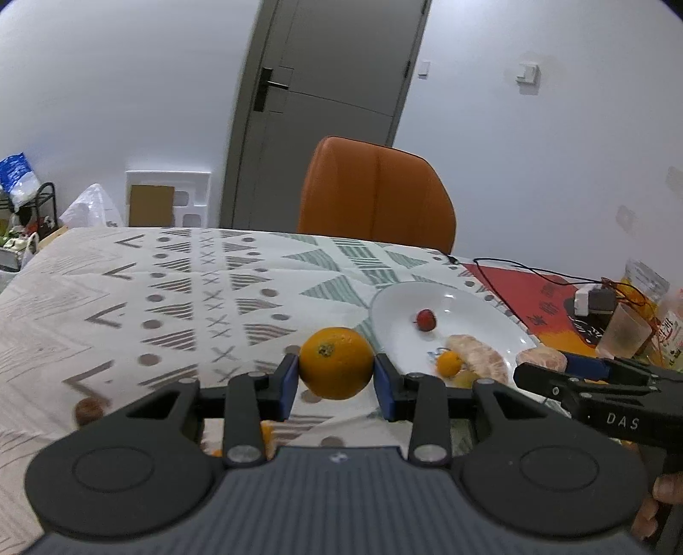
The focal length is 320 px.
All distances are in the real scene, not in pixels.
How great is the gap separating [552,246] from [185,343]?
1015mm

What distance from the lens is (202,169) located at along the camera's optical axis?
1423 mm

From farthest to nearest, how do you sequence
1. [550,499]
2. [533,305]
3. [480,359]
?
[533,305], [480,359], [550,499]

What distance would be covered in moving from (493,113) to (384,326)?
3.772 feet

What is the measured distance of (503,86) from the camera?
927mm

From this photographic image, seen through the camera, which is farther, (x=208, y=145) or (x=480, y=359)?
(x=208, y=145)

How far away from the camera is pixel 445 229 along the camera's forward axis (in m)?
0.84

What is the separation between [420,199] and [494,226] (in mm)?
418

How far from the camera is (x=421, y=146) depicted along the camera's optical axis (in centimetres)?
145.0

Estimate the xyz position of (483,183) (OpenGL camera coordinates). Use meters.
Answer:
(0.565, 0.396, -1.102)

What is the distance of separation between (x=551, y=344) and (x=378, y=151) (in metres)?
0.65

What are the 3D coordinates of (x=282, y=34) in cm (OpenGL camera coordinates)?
(-26.9, 122.2, -117.3)

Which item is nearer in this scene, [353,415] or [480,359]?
[353,415]

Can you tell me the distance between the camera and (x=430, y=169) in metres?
0.84

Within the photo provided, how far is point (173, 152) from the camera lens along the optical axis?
132.4 cm

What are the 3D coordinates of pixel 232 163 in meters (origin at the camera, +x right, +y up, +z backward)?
(-0.531, 0.615, -1.460)

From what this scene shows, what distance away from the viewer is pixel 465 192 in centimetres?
119.3

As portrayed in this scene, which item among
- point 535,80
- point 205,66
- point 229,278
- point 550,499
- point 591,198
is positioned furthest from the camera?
point 205,66

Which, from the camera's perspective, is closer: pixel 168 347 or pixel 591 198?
pixel 168 347

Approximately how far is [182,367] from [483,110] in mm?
1335

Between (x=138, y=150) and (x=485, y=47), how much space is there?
1.68 m

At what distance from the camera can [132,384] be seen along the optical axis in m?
0.19

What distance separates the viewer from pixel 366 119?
1.55 m
